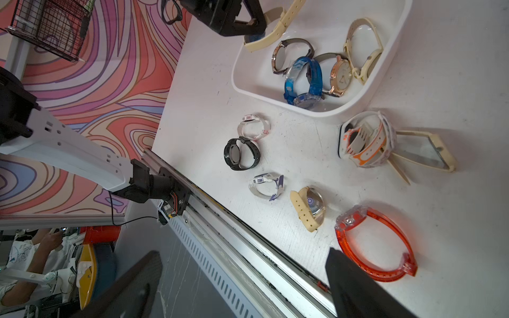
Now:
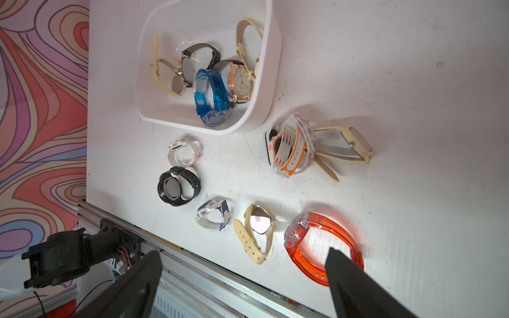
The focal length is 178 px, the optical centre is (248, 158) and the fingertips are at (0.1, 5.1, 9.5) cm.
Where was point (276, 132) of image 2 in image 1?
[353, 127]
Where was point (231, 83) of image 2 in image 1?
[334, 74]
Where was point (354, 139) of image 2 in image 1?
[442, 145]
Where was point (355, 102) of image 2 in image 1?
[451, 116]
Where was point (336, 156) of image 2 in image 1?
[414, 160]
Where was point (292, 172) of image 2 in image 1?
[364, 162]
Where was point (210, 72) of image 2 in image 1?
[312, 61]
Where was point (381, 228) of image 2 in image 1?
[446, 243]
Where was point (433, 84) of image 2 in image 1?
out of view
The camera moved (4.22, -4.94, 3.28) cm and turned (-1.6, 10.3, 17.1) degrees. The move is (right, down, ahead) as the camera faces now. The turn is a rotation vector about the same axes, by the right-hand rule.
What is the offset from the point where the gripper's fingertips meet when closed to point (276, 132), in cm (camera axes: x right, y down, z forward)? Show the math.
Same point in image 1: (353, 127)
Lens distortion: small
Corrected for the turn = (353, 127) rotated by (1.6, -10.3, -17.1) degrees = (302, 102)
Parallax in y = 102 - 132 = -30 px
Pixels from centre = 102 - 158 = -56 px
Depth = (focal length * move down - pixels from centre * move ahead) / parallax = (178 * (-4.94) - (-56) * 3.28) / (-30) = (-879.32 - (-183.68)) / (-30) = -695.64 / (-30) = 23.2 cm
Right of the camera: about 3.7 cm
Down from the camera: about -3.1 cm
From the fingertips = (right, down, depth) - fingertips = (3.7, -3.1, 23.2) - (0.1, 5.1, 9.5) = (3.6, -8.2, 13.7) cm
Between the fingers? no
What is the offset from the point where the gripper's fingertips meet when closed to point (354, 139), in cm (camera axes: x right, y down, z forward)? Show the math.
Same point in image 1: (442, 145)
Lens distortion: small
Corrected for the turn = (442, 145) rotated by (1.6, -10.3, -17.1) degrees = (374, 98)
Parallax in y = 98 - 139 = -41 px
Pixels from centre = 98 - 158 = -60 px
Depth = (focal length * move down - pixels from centre * move ahead) / parallax = (178 * (-4.94) - (-60) * 3.28) / (-41) = (-879.32 - (-196.8)) / (-41) = -682.52 / (-41) = 16.6 cm
Right of the camera = (x - centre x) * depth / focal length = (354 - 248) * 16.6 / 178 = 9.9 cm
Down from the camera = (y - centre y) * depth / focal length = (139 - 158) * 16.6 / 178 = -1.8 cm
From the fingertips = (right, down, depth) - fingertips = (9.9, -1.8, 16.6) - (0.1, 5.1, 9.5) = (9.8, -6.9, 7.1) cm
Between the fingers? no
